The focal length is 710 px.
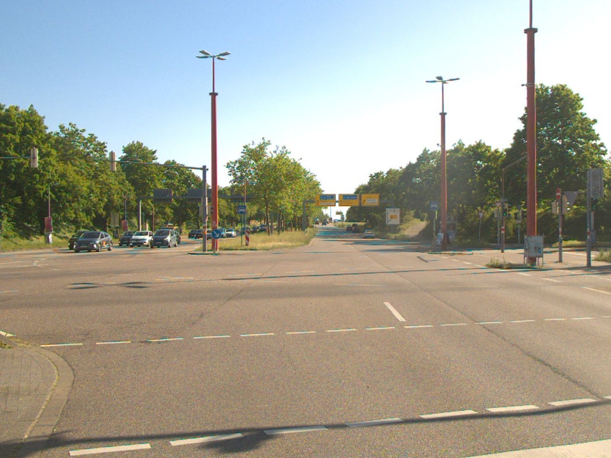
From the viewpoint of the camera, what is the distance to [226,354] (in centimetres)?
904

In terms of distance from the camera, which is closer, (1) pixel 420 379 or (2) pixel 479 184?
(1) pixel 420 379

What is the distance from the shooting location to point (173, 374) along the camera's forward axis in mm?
7814

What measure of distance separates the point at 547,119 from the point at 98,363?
204 feet

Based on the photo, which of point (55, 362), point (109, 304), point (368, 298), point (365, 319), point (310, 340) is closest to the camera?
point (55, 362)

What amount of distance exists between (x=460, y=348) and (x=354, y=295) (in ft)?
24.1

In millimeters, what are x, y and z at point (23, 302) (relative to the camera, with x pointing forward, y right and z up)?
(15091, -5923, -1466)

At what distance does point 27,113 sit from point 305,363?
2510 inches

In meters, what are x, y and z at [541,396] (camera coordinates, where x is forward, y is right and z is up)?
(6.76, 2.26, -1.53)

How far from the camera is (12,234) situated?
7012 centimetres

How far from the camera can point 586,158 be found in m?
61.7

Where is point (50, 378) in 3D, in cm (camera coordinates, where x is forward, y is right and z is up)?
(761, -270, -151)

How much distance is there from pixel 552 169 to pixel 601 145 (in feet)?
15.4

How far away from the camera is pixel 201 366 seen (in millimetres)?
8317

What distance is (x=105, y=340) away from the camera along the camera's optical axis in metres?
10.3

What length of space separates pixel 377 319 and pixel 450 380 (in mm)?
5051

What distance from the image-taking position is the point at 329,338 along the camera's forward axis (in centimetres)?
1046

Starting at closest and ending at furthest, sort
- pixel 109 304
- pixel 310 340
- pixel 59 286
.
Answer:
pixel 310 340
pixel 109 304
pixel 59 286

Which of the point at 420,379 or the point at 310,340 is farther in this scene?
the point at 310,340

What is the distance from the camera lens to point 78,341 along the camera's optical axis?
10.2 metres

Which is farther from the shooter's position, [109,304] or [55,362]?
[109,304]

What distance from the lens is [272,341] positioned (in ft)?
33.2

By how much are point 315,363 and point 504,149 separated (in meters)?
66.9
